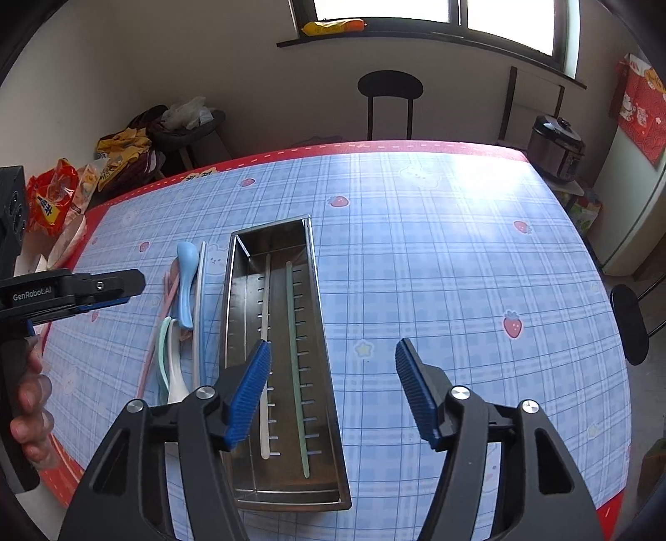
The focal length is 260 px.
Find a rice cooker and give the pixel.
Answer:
[556, 145]

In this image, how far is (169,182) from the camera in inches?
19.38

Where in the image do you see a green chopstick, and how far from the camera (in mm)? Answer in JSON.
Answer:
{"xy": [294, 357], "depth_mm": 236}

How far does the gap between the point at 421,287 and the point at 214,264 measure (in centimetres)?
26.1

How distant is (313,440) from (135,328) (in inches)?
11.24

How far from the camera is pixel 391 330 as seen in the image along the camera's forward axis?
241mm

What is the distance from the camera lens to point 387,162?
1.300 ft

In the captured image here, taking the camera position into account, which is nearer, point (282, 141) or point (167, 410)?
point (167, 410)

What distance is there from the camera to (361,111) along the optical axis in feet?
3.222

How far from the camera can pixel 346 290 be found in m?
0.272

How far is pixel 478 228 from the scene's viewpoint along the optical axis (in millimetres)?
294

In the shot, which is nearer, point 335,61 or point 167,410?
point 167,410

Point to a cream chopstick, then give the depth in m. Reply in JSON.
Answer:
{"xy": [265, 333], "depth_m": 0.254}

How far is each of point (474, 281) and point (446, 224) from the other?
0.089 m

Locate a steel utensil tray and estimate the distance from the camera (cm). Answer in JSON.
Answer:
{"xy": [316, 316], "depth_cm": 21.4}

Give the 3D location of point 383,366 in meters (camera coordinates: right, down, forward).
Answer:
(0.048, 0.083, 0.222)

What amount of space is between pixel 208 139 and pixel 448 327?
126.1cm

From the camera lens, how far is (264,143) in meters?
1.115

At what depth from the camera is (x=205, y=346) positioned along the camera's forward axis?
0.256m

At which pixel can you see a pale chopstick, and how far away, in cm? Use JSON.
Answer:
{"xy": [196, 326], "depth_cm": 25.7}

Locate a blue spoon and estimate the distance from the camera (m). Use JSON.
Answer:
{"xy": [186, 271], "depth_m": 0.293}

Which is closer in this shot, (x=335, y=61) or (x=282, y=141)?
(x=335, y=61)

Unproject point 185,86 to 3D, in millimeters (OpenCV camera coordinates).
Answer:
(-690, -901, 814)
